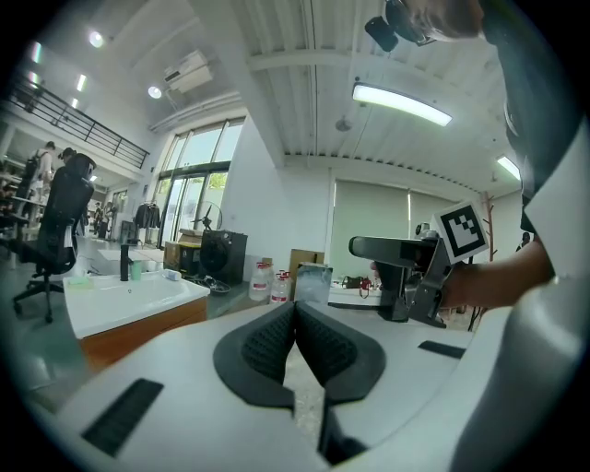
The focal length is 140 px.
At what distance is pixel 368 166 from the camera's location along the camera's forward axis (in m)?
2.630

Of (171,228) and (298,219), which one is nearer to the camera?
(298,219)

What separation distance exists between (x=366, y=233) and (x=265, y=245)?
208.0cm

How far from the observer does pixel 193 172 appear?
355.5 centimetres

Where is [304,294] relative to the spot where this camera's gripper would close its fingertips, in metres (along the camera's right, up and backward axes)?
(0.137, -0.860, -1.976)

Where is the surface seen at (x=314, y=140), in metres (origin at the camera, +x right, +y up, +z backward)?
(0.358, 1.771, -2.272)

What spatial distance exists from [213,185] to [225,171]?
0.515 meters

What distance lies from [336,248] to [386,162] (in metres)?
2.182

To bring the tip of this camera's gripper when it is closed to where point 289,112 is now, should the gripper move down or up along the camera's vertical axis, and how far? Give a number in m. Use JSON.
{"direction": "up", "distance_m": 1.932}

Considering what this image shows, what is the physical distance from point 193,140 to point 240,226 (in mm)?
4247

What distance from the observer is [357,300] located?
8.024 feet

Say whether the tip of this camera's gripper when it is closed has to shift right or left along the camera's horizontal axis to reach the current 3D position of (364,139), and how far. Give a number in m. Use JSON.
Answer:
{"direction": "right", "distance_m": 1.211}

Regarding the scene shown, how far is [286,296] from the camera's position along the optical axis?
6.447ft

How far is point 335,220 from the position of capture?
2.759 m

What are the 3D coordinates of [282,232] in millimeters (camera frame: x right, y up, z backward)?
(-258, 71, -2789)

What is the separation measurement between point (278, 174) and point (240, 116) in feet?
9.990

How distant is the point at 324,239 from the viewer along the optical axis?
2692 mm

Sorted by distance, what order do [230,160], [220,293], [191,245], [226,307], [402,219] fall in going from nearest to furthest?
[226,307] → [220,293] → [191,245] → [402,219] → [230,160]

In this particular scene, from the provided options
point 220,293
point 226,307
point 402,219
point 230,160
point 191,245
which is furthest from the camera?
point 230,160

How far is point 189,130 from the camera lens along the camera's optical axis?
3917 millimetres

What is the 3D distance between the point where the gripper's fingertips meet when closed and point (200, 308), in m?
0.760

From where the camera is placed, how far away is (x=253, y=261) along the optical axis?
9.018ft

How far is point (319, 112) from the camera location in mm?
1632

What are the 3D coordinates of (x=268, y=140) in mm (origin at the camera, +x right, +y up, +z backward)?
(-450, 1622, -2071)

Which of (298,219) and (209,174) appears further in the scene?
(209,174)

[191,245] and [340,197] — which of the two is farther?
[340,197]

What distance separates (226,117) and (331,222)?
4.877 meters
